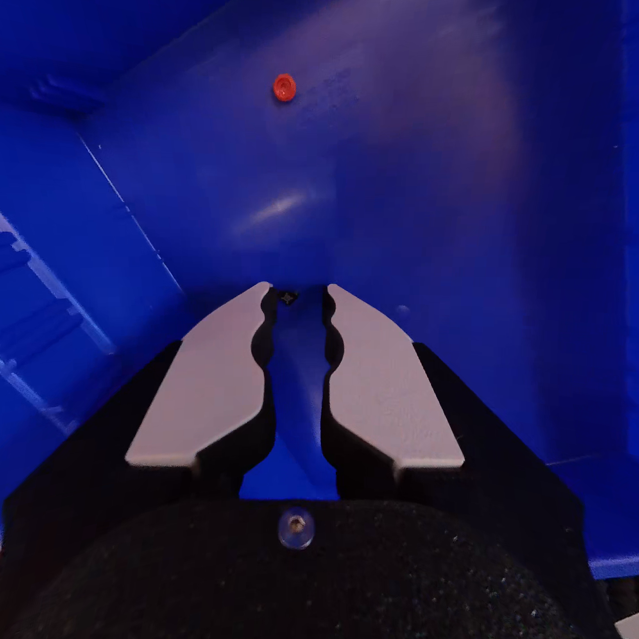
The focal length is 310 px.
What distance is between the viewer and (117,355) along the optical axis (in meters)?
0.104

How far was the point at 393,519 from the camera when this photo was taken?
5.2 centimetres

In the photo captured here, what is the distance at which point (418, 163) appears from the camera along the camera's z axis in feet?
0.396

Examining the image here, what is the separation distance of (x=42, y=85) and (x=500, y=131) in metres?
0.153

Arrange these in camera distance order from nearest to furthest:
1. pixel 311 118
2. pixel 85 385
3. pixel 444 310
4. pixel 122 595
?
pixel 122 595, pixel 85 385, pixel 311 118, pixel 444 310

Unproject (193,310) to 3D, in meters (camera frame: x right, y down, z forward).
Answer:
(-0.063, -0.005, 0.152)

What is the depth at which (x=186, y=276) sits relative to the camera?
5.68 inches

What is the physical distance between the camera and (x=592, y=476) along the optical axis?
0.615 ft

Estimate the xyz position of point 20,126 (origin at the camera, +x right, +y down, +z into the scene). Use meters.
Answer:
(-0.096, -0.062, 0.093)

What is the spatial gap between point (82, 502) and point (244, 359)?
0.143 feet

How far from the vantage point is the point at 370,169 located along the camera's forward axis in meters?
0.122

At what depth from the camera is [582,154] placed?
0.389ft

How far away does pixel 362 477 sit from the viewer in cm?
7.1

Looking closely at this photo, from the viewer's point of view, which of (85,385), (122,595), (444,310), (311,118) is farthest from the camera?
(444,310)

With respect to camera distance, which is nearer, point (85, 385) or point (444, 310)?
point (85, 385)

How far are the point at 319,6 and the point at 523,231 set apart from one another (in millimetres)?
111

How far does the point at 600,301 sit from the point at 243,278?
160 mm

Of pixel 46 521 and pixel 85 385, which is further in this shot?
pixel 85 385

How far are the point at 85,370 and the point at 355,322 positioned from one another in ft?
0.277

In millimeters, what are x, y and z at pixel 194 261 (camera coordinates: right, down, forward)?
(-58, -27, 141)

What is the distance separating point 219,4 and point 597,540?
0.277 meters

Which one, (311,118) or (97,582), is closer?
(97,582)

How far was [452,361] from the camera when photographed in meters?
0.164
